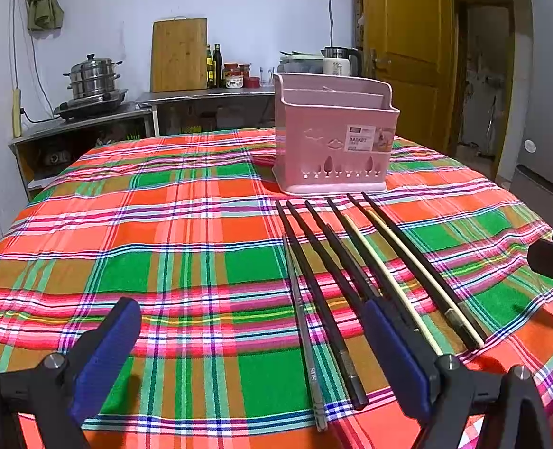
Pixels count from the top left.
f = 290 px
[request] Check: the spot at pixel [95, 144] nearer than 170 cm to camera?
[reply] yes
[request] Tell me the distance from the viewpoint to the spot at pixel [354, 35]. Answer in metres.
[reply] 1.630 m
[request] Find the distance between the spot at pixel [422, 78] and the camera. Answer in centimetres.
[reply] 154.5 cm
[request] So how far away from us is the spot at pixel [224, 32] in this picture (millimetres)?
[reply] 1405 mm
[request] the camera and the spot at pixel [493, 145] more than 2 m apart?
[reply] yes
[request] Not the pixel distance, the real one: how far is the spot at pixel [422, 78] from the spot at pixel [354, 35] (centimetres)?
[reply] 53.4 cm
